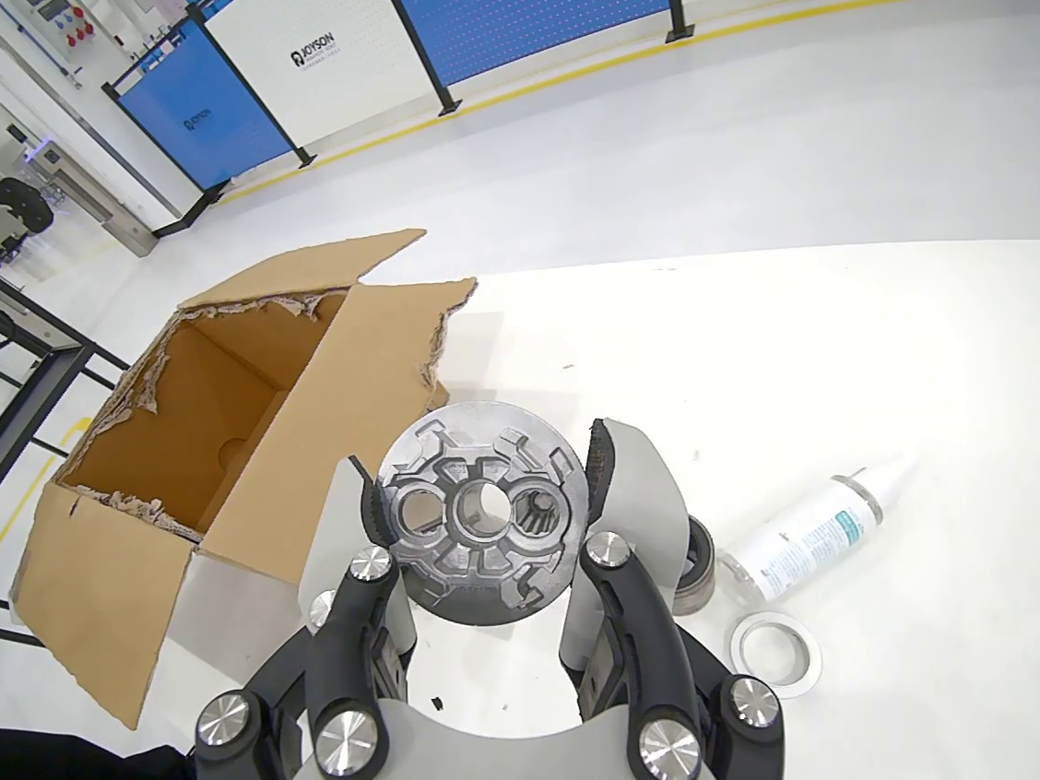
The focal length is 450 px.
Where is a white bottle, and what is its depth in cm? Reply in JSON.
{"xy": [805, 539], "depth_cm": 26.1}
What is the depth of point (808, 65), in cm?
161.4
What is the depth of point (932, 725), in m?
0.223
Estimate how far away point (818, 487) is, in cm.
28.0
